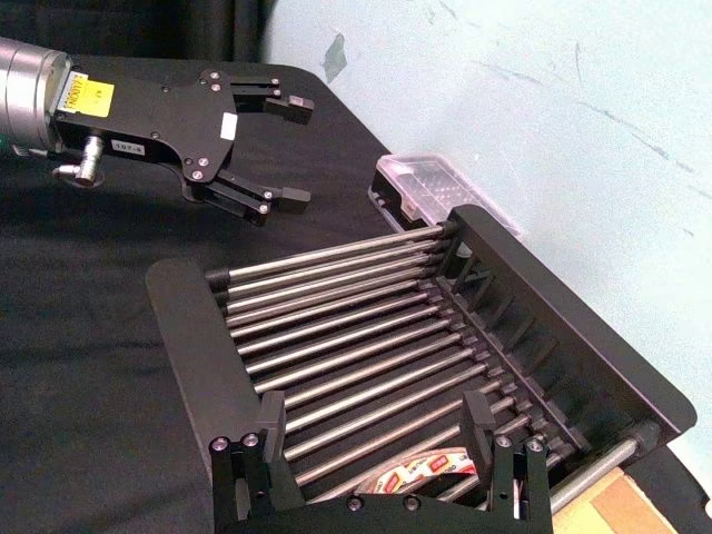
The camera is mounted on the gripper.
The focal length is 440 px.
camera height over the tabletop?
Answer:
around 276 millimetres
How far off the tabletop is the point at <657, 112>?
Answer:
around 196 millimetres
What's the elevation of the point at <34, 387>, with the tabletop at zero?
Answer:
around 0 millimetres
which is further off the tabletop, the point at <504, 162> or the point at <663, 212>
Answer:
the point at <663, 212>
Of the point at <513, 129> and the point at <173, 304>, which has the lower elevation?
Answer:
the point at <173, 304>
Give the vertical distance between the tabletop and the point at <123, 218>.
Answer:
around 0 millimetres
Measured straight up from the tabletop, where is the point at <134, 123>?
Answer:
around 138 millimetres
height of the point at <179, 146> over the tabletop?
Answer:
around 133 millimetres
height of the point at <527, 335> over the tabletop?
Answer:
around 46 millimetres
